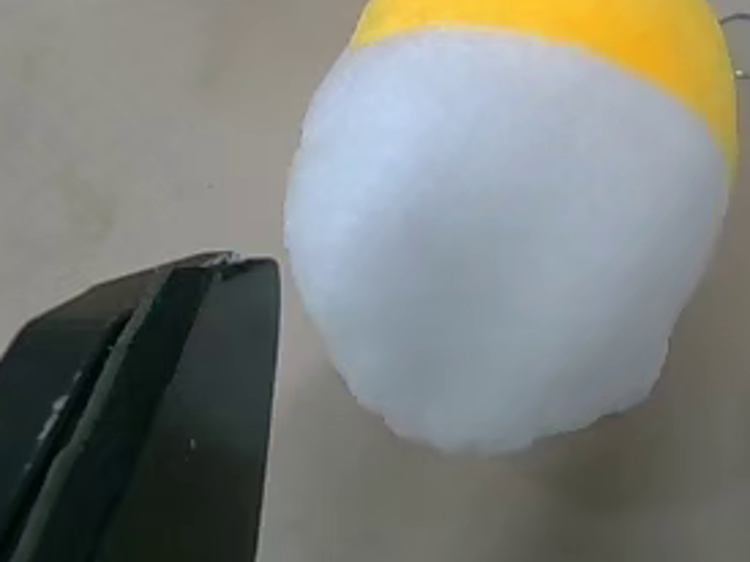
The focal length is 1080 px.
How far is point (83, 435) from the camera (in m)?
0.064
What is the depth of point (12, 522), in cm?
5.8
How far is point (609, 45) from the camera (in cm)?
14.1
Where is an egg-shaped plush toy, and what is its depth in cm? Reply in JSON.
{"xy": [511, 178], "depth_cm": 13.1}
